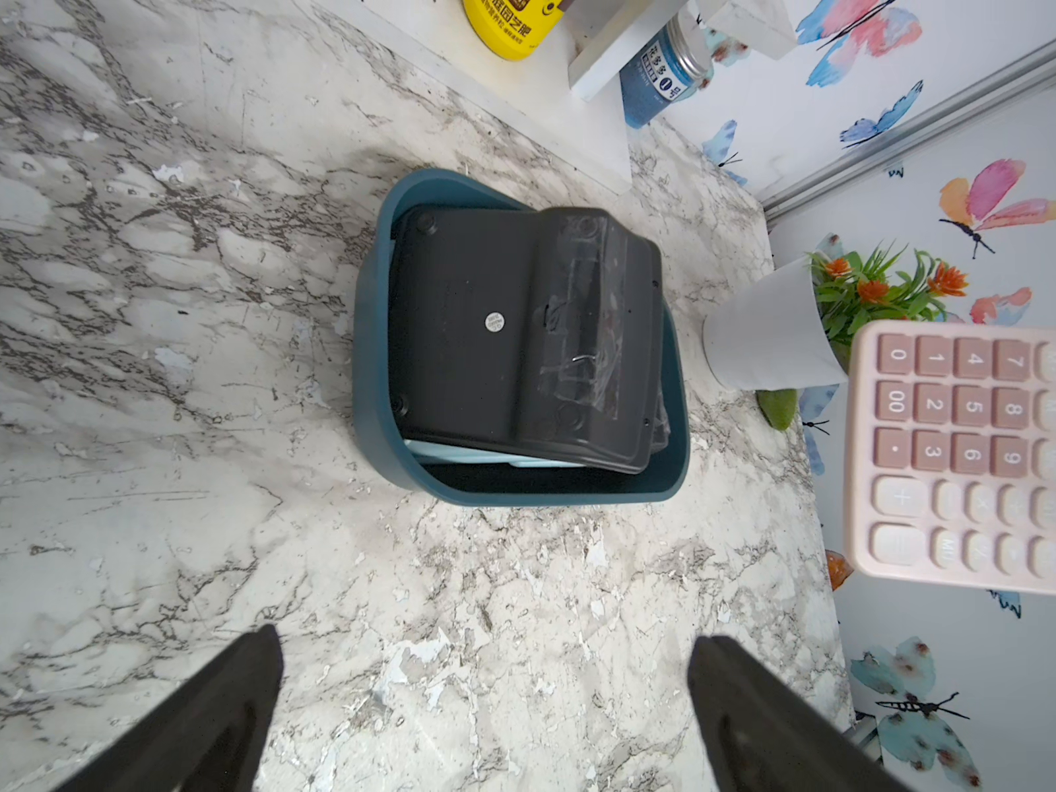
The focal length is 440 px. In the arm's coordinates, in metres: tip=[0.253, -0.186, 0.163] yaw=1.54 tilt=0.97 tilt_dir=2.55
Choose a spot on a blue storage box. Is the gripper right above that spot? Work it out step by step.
Blue storage box: at (532, 482)
Where the gripper would land: (287, 599)
Gap right in the picture ≈ 0.107 m
Gap up in the picture ≈ 0.054 m
Picture right, in the arm's axes = (cos(yaw), sin(yaw)) = (cos(1.54), sin(1.54)) = (0.031, 1.000)
Picture up, in the arm's axes = (-sin(yaw), cos(yaw)) = (-1.000, 0.031)
Move = gap right × picture right + gap up × picture up = 0.107 × (0.031, 1.000) + 0.054 × (-1.000, 0.031) = (-0.051, 0.109) m
Goal = tip + move = (0.253, -0.186) + (-0.051, 0.109) = (0.202, -0.077) m
Length of the move = √((-0.051)² + 0.109²) = 0.120 m
Lined up (within 0.02 m)? 0.120 ≥ 0.02, so no
